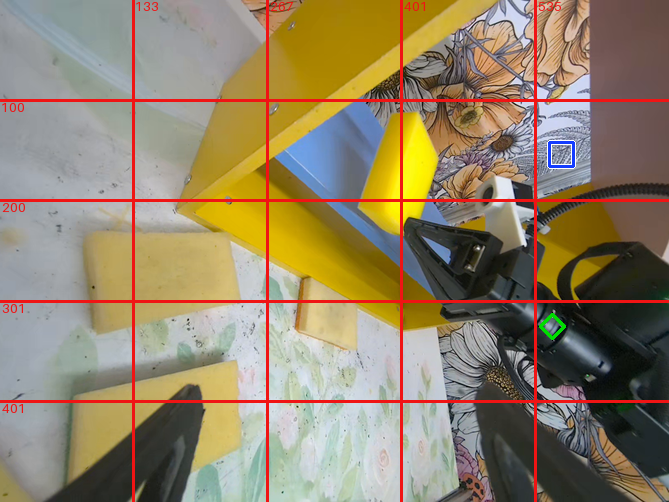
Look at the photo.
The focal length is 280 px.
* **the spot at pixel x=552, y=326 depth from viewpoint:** 23.7 cm
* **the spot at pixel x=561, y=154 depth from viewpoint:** 76.4 cm
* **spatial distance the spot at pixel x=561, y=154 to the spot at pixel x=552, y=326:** 75.9 cm
